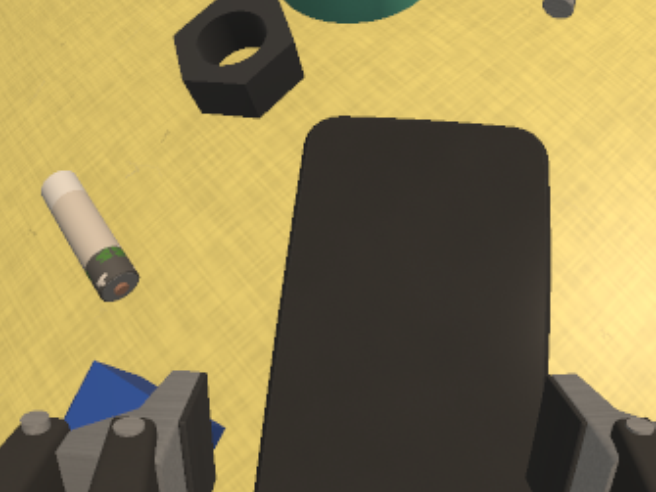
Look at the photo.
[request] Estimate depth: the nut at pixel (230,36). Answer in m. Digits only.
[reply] 0.199
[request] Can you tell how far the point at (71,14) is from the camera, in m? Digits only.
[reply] 0.232
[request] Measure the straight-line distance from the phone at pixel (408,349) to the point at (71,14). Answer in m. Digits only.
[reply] 0.209
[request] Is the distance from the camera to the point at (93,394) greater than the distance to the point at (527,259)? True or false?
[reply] False
